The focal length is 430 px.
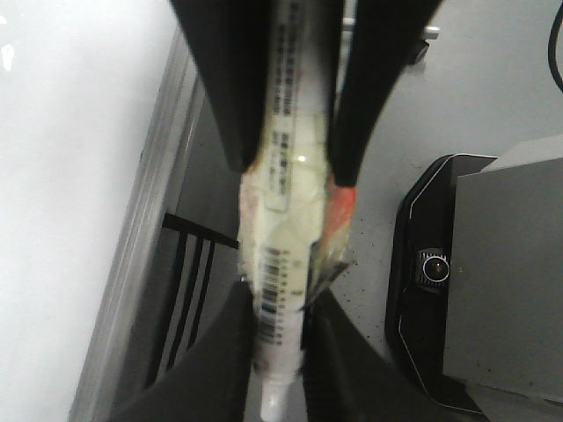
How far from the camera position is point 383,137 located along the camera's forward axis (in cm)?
105.2

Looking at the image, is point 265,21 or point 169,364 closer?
point 265,21

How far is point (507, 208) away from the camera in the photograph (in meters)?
0.66

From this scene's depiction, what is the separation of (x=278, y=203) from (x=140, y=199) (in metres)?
0.16

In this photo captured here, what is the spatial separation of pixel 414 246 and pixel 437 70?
1.542 ft

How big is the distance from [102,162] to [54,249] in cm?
4.8

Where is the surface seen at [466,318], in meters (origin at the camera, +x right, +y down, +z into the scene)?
(0.302, 0.205, 0.716)

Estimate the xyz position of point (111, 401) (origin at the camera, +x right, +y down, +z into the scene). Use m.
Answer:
(-0.086, 0.105, 0.221)

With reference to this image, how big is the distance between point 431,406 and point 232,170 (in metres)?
0.06

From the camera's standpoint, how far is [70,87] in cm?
21.1

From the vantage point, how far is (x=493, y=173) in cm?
71.4

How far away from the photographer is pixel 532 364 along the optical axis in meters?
0.55

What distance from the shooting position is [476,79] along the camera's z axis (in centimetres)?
106.0

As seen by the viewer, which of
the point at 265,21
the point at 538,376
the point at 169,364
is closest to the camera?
the point at 265,21

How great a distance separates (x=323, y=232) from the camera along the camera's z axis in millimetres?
99

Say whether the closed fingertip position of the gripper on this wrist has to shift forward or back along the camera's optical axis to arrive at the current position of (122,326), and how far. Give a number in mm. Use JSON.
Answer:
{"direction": "forward", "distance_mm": 108}

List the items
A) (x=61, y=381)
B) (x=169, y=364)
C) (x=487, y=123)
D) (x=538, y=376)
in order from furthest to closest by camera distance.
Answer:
(x=487, y=123) → (x=538, y=376) → (x=169, y=364) → (x=61, y=381)

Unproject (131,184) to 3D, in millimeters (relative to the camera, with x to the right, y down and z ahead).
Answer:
(-80, -5, 232)

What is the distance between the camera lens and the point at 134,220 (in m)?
0.23

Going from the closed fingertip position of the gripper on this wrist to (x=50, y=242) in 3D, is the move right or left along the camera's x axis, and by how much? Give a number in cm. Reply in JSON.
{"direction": "left", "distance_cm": 10.8}

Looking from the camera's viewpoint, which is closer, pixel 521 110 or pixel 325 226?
pixel 325 226

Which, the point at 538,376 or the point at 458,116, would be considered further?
the point at 458,116

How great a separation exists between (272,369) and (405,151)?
0.99 metres

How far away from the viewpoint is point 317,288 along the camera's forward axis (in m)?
0.10

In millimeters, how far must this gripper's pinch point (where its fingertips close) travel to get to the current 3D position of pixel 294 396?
62

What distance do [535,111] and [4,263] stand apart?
1139mm

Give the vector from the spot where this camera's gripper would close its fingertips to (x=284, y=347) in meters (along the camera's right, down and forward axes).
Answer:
(0.001, 0.003, -0.015)
